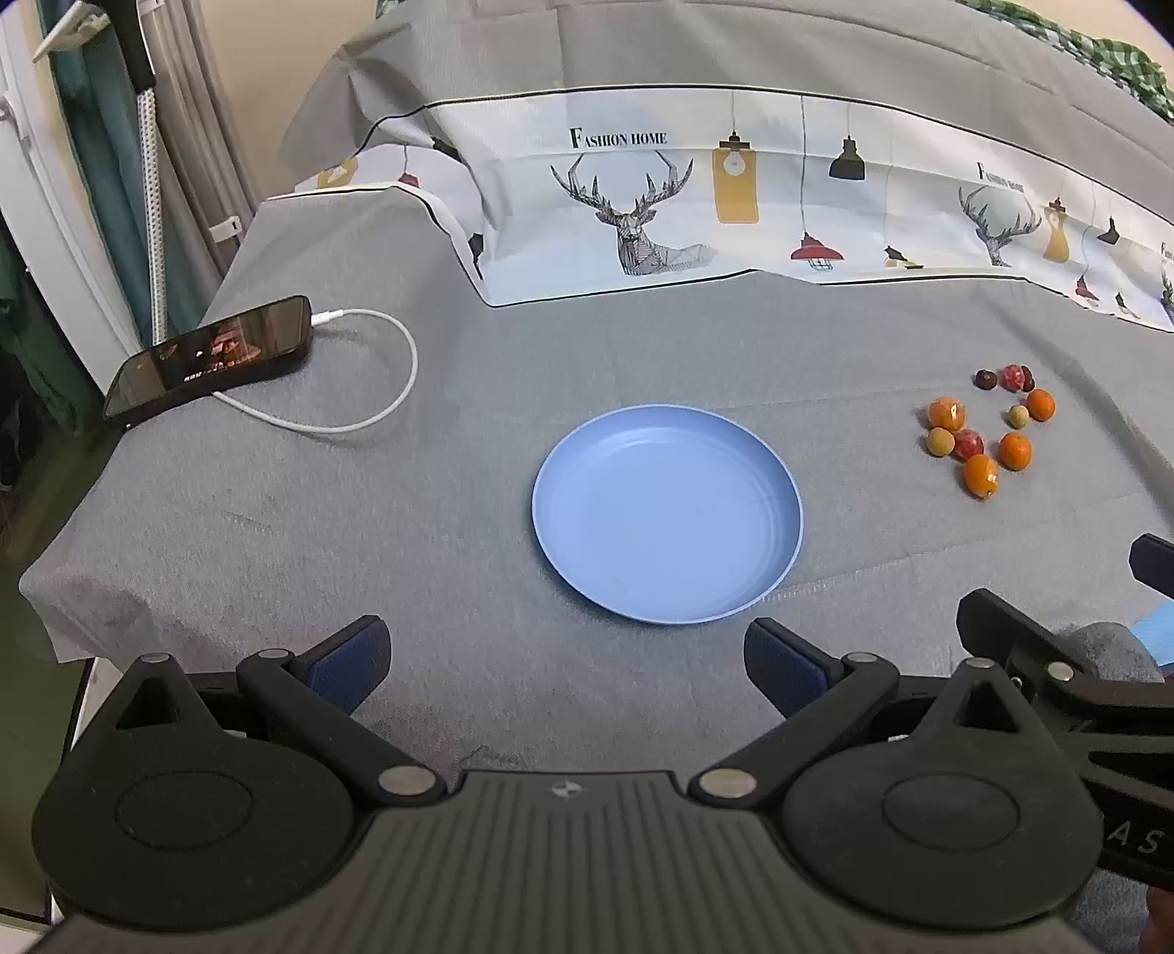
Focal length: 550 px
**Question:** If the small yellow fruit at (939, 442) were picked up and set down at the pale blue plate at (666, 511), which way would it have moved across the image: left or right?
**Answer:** left

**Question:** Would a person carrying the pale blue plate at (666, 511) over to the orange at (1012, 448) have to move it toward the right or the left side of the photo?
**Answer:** right

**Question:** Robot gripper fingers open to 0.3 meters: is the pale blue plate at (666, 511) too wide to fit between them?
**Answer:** Nope

